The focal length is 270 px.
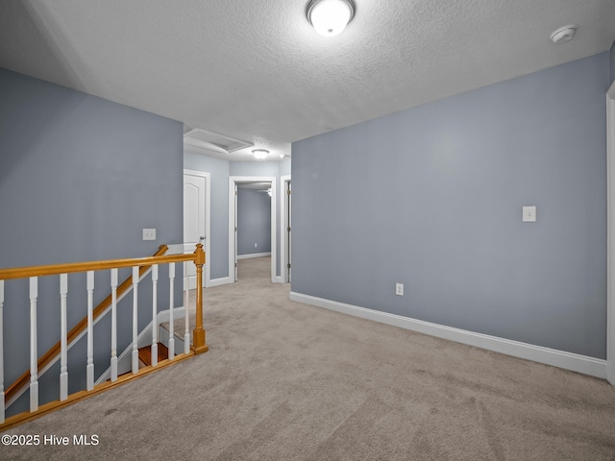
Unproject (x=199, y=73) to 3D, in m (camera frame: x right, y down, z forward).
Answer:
(-0.92, -1.33, 2.32)

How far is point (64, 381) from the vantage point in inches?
68.6

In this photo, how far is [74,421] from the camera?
1567 mm

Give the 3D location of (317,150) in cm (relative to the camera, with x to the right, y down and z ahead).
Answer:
(14, -112, 382)

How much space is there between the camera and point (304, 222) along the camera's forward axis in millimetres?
4035

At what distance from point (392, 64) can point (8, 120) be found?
318 centimetres

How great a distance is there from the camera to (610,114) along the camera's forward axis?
194cm

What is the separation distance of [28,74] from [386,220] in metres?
3.60

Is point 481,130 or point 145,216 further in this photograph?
point 145,216

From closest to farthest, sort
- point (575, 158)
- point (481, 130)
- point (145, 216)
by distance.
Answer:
point (575, 158) < point (481, 130) < point (145, 216)

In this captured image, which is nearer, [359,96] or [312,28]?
[312,28]

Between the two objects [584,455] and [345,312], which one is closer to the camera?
[584,455]

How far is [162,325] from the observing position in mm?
3080

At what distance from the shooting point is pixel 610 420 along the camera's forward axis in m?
1.57

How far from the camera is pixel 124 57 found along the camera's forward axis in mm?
2092

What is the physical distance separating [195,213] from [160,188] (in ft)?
5.24

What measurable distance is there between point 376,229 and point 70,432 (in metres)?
2.96

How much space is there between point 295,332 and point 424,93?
8.90 ft

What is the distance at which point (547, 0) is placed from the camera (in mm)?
1557

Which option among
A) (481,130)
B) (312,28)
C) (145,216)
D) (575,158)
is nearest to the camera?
(312,28)

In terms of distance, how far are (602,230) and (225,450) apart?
9.47 ft

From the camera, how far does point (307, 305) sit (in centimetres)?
387

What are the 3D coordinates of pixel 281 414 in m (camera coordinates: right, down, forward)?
(-0.16, 1.09, 1.62)
